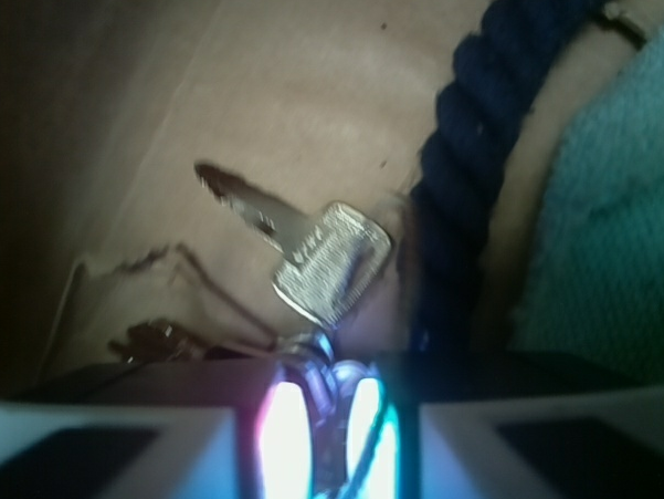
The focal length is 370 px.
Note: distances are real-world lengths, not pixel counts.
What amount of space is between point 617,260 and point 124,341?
0.104 metres

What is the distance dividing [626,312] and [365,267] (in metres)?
0.048

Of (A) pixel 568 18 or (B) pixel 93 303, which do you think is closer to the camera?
(A) pixel 568 18

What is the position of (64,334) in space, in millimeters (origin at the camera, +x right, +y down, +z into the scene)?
(-68, 22, 86)

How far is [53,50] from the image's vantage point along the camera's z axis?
0.248 ft

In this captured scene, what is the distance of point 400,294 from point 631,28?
0.266ft

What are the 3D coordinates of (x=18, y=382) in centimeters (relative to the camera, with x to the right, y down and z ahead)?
(-8.2, 3.5, 8.5)

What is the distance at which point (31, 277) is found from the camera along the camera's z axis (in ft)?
0.274

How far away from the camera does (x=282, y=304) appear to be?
8.3cm

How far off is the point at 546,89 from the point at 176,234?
9.0 centimetres

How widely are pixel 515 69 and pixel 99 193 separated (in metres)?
0.096

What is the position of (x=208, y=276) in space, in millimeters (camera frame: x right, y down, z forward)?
(-29, 6, 85)

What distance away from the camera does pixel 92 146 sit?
3.33 inches

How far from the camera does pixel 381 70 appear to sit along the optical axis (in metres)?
0.083

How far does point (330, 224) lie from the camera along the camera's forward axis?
82mm

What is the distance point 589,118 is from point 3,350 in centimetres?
14.2

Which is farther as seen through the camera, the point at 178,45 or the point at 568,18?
the point at 178,45

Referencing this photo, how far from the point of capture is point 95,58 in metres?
0.081

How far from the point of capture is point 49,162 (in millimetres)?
81

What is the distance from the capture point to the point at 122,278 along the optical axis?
0.283ft

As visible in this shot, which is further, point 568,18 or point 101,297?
point 101,297
